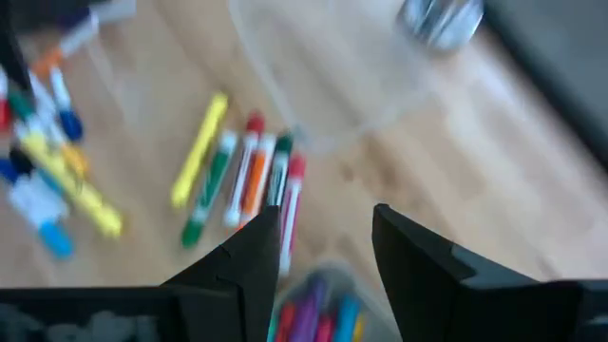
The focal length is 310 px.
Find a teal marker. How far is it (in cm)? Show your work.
Pixel: (216, 172)
Opposite edges: (185, 247), (232, 131)
Size in pixels = √((232 - 185)² + (247 - 131)²) = 125 px
Real size ≈ 12.5 cm
Distance = focal length · real size / size in pixels = 310 · 12.5 / 125 = 31.0 cm
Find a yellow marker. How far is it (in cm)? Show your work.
Pixel: (216, 110)
Opposite edges: (174, 206), (222, 94)
Size in pixels = √((222 - 174)² + (206 - 94)²) = 122 px
Real size ≈ 12.8 cm
Distance = focal length · real size / size in pixels = 310 · 12.8 / 122 = 32.5 cm
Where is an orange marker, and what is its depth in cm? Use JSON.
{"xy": [262, 158], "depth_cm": 32.3}
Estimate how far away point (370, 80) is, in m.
0.378
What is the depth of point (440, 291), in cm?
6.5
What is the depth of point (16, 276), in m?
0.285
